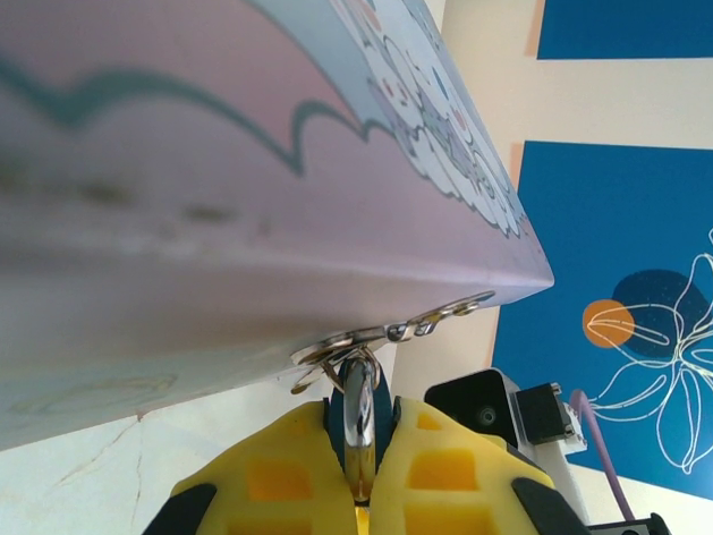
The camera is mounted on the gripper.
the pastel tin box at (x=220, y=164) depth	46 millimeters
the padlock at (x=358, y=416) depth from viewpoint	72 millimeters
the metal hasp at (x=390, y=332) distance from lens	91 millimeters
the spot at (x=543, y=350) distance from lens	588 millimeters
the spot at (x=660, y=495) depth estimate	540 millimeters
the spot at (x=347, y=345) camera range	82 millimeters
